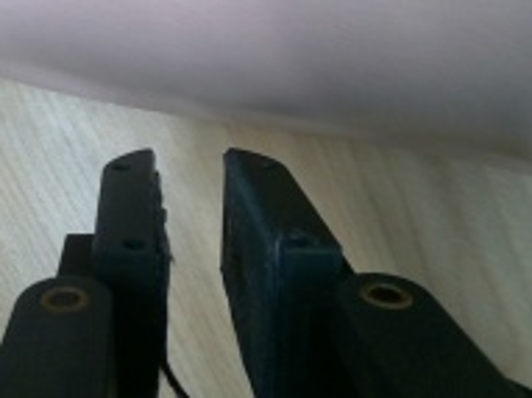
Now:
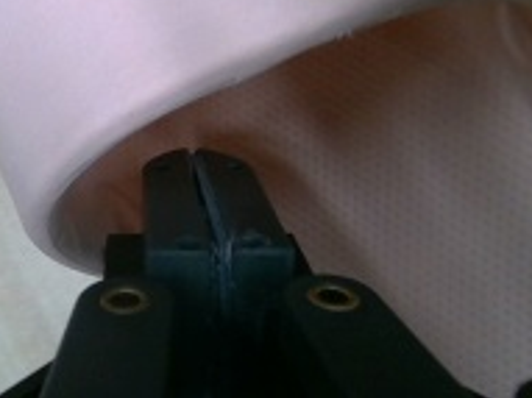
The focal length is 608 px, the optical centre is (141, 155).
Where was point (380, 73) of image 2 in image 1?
out of view
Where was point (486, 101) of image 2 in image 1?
out of view
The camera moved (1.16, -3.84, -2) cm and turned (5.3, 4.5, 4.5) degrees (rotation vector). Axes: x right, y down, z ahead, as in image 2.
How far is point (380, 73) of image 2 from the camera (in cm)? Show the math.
Match in image 1: out of view, so can't triangulate
Depth ≈ 13.5 cm
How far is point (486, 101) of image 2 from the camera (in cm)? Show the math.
Match in image 1: out of view, so can't triangulate
Depth ≈ 12.7 cm
